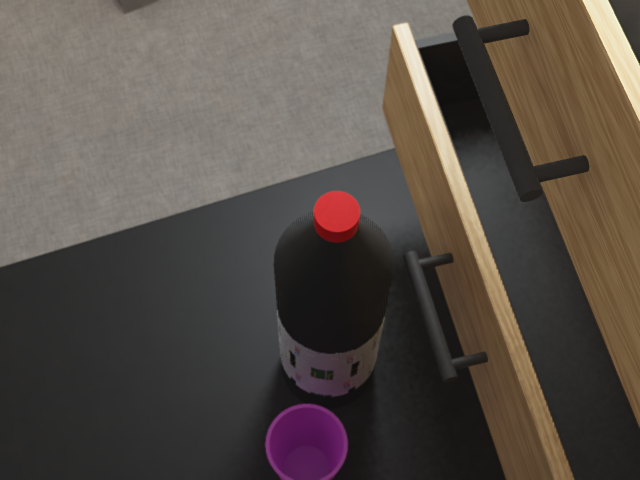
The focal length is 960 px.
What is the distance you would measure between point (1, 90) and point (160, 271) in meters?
1.284

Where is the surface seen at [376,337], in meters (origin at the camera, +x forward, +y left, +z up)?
(0.768, -0.045, -0.078)

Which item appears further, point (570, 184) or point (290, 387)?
point (290, 387)

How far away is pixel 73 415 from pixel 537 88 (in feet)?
1.886

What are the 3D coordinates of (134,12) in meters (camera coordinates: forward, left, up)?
(2.156, 0.418, 0.513)

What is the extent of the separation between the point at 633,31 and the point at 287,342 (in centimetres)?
39.4

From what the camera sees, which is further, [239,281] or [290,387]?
[239,281]

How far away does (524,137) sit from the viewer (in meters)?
0.512

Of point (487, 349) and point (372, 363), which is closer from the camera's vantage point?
point (487, 349)

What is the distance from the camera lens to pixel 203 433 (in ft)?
2.869

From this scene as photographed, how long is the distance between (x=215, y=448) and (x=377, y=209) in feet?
0.952

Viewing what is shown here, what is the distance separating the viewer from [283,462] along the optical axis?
0.854 meters

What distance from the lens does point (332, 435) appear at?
0.813 meters

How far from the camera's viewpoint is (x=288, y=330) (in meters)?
0.746

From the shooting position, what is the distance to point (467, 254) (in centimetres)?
67.5

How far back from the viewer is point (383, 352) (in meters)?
0.911

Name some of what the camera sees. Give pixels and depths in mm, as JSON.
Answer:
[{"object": "bottle", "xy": [331, 300], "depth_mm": 667}]

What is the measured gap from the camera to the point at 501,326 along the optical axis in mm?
635
